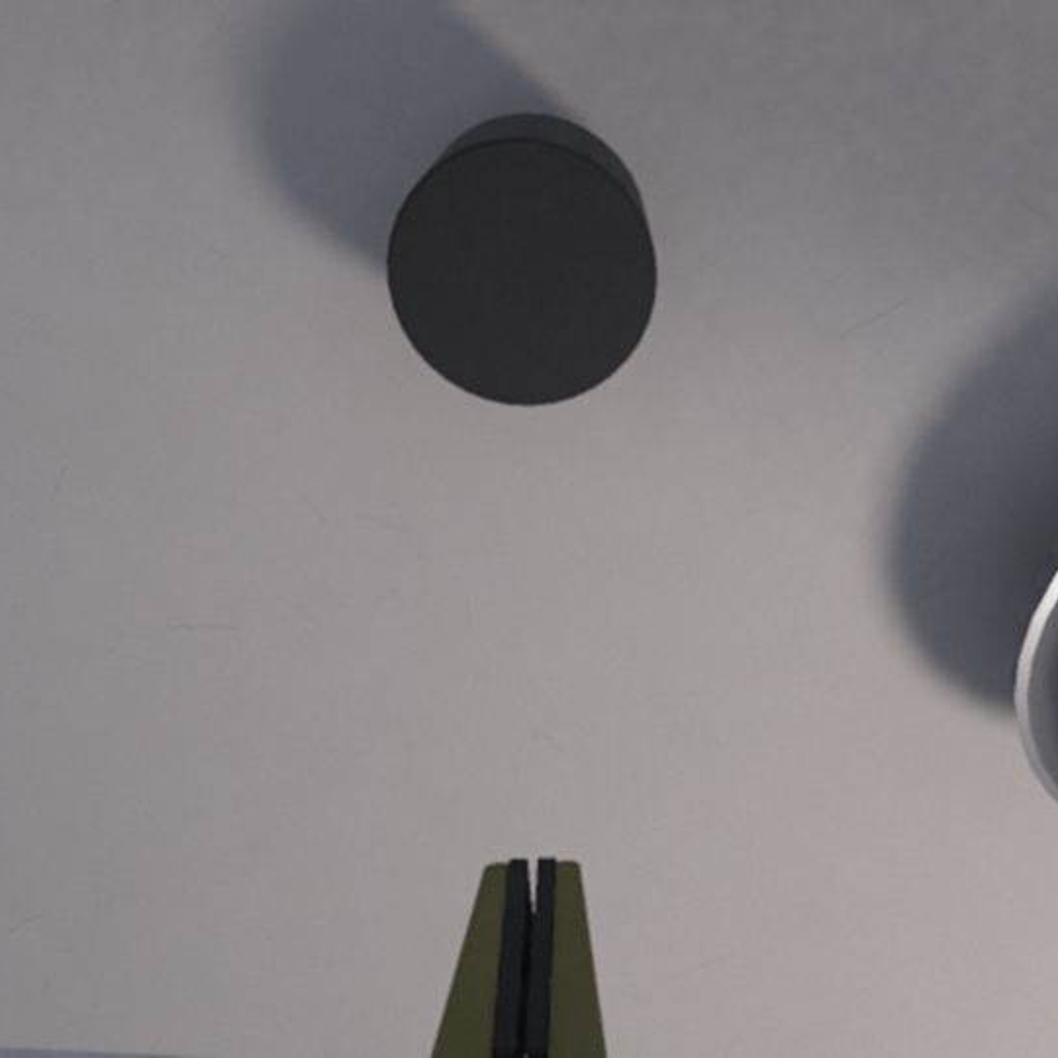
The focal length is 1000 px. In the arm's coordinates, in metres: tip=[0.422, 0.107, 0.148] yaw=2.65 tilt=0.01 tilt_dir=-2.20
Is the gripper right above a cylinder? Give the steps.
Cylinder: at (524, 261)
Going straight down, the gripper lands at: (564, 402)
Offset right in the picture ≈ -0.004 m
Offset up in the picture ≈ 0.046 m
Picture right, in the arm's axes = (cos(yaw), sin(yaw)) = (cos(2.65), sin(2.65)) = (-0.882, 0.472)
Picture up, in the arm's axes = (-sin(yaw), cos(yaw)) = (-0.472, -0.882)
Move = offset right * picture right + offset up * picture up = -0.004 * (-0.882, 0.472) + 0.046 * (-0.472, -0.882) = (-0.018, -0.042) m
New position = tip + move = (0.422, 0.107) + (-0.018, -0.042) = (0.404, 0.065) m
Length of the move = sqrt((-0.018)^2 + (-0.042)^2) = 0.046 m
Lined up (within 0.02 m)? 0.046 >= 0.02, so no
